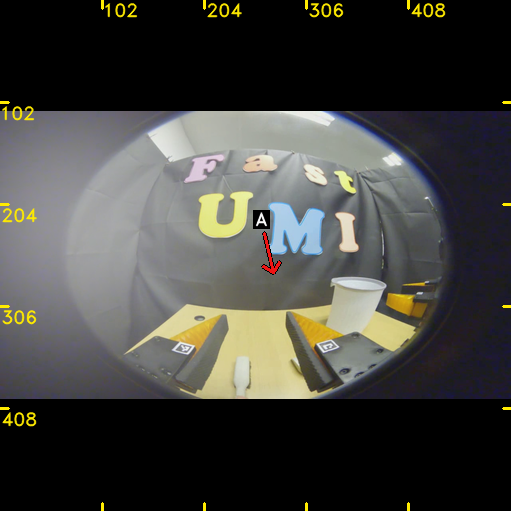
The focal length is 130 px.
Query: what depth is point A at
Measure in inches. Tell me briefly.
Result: 24.0 inches from the camera.
